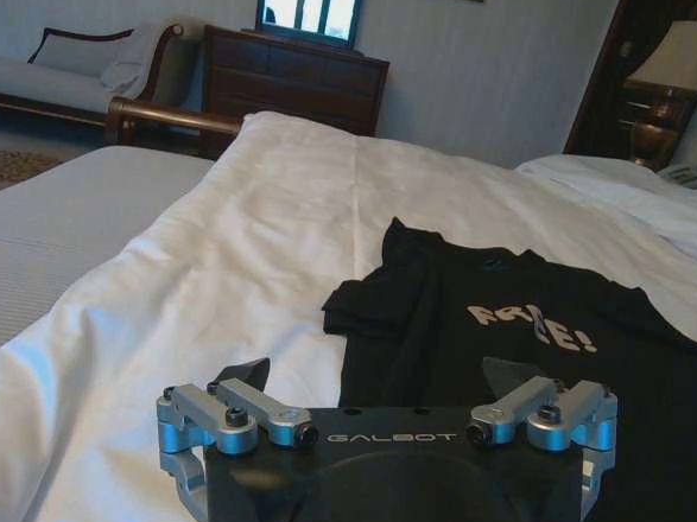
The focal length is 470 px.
Input: If you stretched a string from the point at <246, 11> straight to the shirt at <542, 348>, how long would it be in feet?
Output: 11.2
Input: depth from camera for the shirt at <542, 348>
I need it in feet.
Output: 1.7
Input: Let me know the depth of the point at <246, 11>. I need it in feet.
Output: 10.7
Input: Can you measure the point at <5, 134> to the point at <361, 107> in feet?
Output: 7.4
